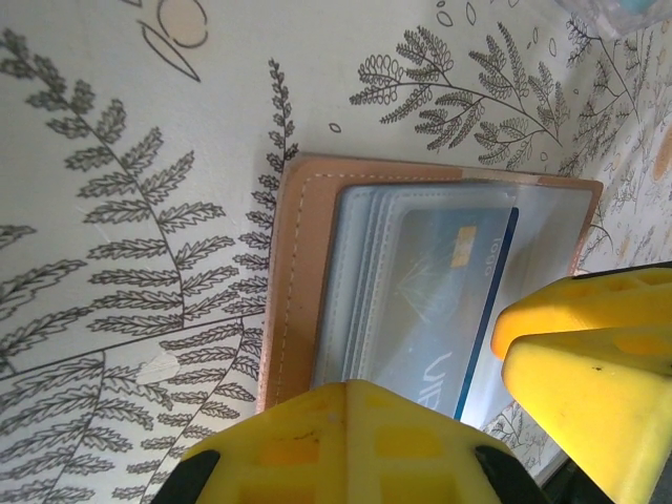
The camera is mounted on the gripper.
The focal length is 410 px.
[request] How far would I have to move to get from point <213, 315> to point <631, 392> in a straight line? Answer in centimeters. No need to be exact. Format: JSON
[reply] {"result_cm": 9}
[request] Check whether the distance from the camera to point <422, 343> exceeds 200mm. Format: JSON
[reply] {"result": false}
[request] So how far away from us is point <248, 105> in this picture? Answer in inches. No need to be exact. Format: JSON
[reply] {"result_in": 3}
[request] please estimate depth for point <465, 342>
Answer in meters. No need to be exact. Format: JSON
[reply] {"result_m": 0.14}
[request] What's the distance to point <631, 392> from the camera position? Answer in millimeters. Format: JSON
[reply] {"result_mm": 84}
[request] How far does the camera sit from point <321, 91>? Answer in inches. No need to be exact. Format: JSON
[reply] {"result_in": 3}
